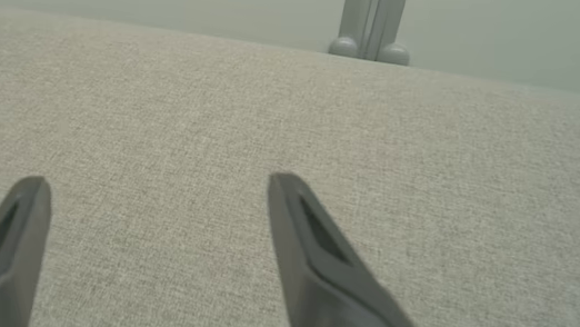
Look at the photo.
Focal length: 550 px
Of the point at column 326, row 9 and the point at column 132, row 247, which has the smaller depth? point at column 132, row 247
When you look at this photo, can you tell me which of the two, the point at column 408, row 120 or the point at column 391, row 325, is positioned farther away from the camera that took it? point at column 408, row 120
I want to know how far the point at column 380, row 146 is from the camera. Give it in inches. 13
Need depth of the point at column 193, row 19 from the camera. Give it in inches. 33
